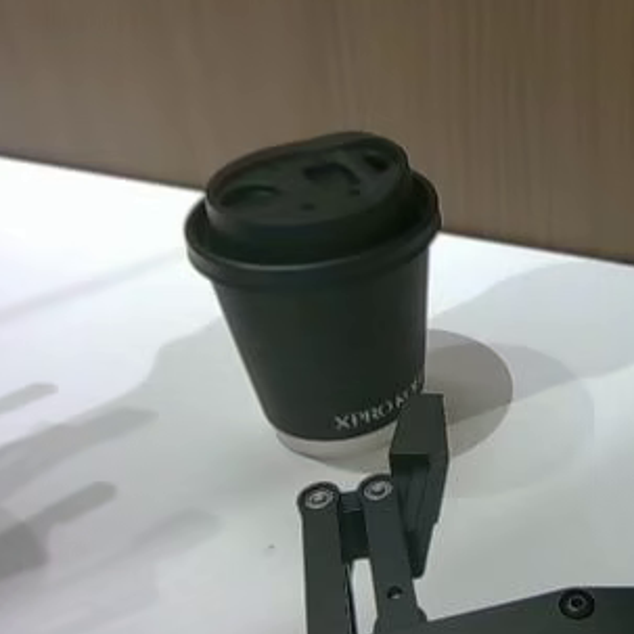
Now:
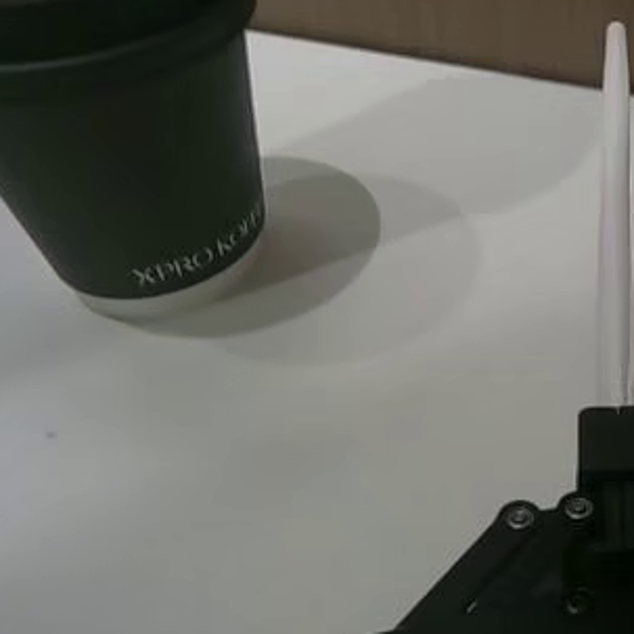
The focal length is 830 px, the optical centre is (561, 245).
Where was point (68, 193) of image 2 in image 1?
[301, 356]
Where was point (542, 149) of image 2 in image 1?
out of view
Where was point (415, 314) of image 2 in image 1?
[545, 458]
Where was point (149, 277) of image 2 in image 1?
[345, 423]
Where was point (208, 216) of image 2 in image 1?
[392, 375]
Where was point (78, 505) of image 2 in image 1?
[297, 600]
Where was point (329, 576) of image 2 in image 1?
out of view
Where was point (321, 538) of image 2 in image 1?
hidden
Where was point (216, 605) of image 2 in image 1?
out of view
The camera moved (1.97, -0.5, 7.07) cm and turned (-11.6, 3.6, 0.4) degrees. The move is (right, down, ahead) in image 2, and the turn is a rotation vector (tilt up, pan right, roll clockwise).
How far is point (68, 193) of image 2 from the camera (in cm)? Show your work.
Match in image 1: (301, 356)
Lens distortion: too large to triangulate
Depth by eye ≈ 21.4 cm
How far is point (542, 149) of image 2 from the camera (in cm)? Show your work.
Match in image 1: out of view, so can't triangulate
Depth by eye ≈ 33.7 cm
